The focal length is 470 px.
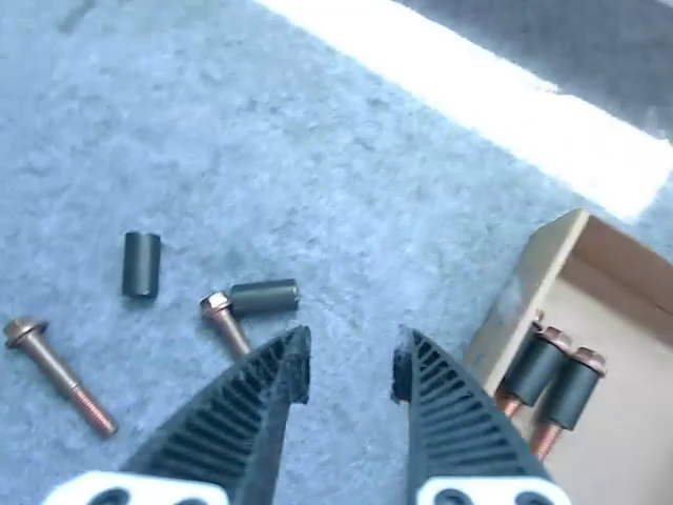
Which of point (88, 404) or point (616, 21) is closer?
point (88, 404)

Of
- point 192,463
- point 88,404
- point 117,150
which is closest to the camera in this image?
point 192,463

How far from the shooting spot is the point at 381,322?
0.878 feet

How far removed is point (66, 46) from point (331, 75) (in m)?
0.160

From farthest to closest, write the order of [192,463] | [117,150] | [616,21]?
1. [616,21]
2. [117,150]
3. [192,463]

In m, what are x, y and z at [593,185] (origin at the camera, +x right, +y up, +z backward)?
(0.153, 0.042, -0.297)

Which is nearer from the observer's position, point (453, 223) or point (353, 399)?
point (353, 399)

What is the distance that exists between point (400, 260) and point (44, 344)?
19.3cm

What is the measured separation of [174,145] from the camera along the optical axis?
278 mm

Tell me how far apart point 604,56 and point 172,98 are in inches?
11.08

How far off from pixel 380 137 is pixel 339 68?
0.171 ft

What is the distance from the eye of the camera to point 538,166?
0.297 metres

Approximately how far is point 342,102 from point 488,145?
0.095 m

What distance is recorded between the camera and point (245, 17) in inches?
11.87

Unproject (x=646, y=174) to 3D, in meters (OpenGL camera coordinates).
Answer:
(0.189, 0.050, -0.302)

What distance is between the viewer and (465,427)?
92mm

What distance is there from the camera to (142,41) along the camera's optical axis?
0.952ft

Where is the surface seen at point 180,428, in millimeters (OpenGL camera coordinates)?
(-31, -32, -88)

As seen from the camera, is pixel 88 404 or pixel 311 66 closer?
pixel 88 404

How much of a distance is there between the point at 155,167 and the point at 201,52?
0.080 m

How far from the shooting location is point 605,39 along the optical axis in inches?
12.70

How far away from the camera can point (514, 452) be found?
0.083 m

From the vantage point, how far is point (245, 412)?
98 millimetres
